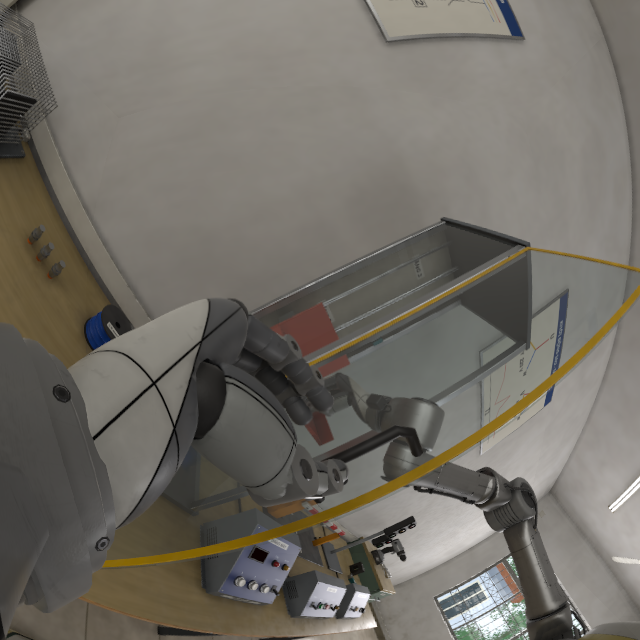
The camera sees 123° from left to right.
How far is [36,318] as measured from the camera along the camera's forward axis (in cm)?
39.9

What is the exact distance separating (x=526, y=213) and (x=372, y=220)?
26.30 inches

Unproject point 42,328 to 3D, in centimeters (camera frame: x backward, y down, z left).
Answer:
(-40.9, 1.7, 54.9)

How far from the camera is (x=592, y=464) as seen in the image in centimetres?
219.5

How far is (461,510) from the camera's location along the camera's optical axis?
2.055 m

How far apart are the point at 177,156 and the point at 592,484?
4791mm

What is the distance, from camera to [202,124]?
578 mm

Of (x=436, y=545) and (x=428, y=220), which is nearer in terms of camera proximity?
(x=428, y=220)

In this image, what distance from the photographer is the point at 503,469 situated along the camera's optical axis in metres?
1.887

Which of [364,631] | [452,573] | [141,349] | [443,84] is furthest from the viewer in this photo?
[452,573]

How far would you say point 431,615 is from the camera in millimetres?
2583

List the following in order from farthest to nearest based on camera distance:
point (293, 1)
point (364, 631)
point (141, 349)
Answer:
point (364, 631), point (293, 1), point (141, 349)

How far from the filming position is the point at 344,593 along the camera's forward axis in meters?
0.832

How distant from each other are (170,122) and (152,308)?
19.72 inches

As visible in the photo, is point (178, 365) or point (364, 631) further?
point (364, 631)

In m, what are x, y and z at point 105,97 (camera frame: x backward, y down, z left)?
(-0.464, -0.564, 0.544)

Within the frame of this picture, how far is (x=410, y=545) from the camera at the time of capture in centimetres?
217.0

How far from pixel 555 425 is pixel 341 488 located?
277.3 cm

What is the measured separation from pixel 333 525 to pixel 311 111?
4.905 ft

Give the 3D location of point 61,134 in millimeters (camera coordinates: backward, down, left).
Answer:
(-464, -490, 682)

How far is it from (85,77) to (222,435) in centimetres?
94.5

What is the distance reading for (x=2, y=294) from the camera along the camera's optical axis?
12.56 inches
